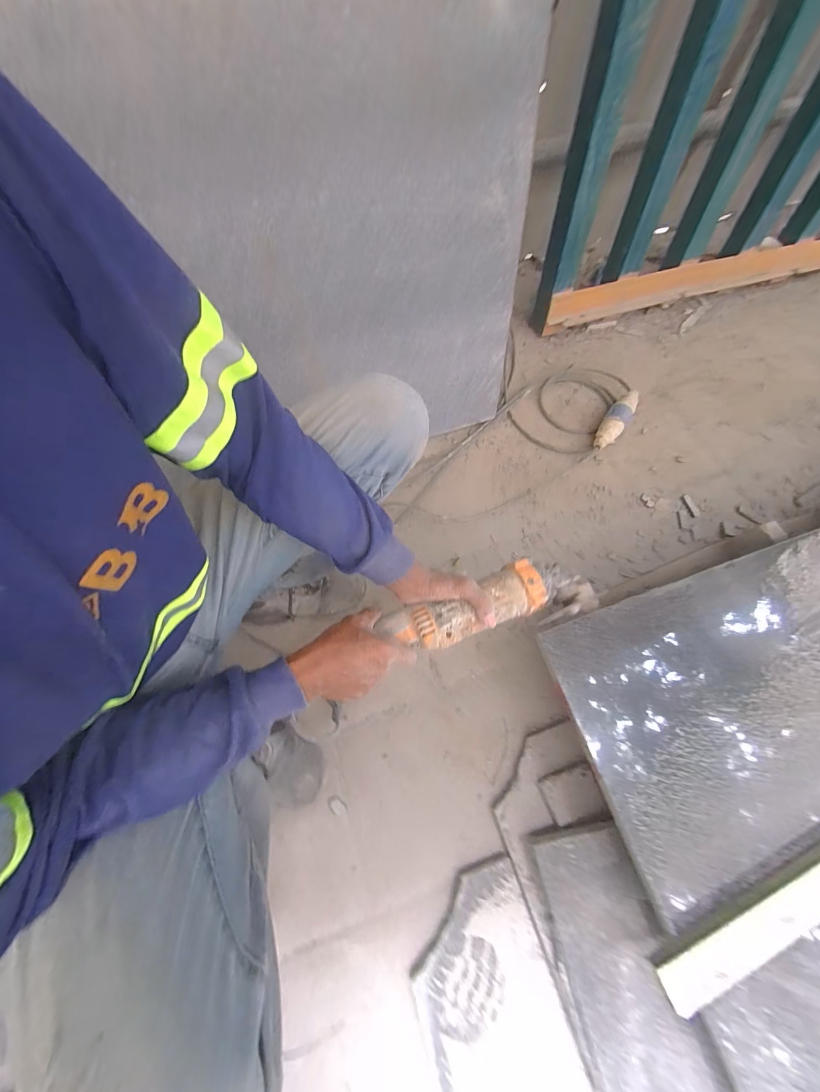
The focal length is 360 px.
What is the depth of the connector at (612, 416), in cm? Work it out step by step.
Endpoints: (636, 390), (596, 450)
Real size ≈ 17.5 cm
Size in the image = √((636 − 596)² + (450 − 390)²) = 72 px
Distance from the camera = focal length × real size ÷ size in the image = 360 × 17.5 ÷ 72 = 87.5 cm
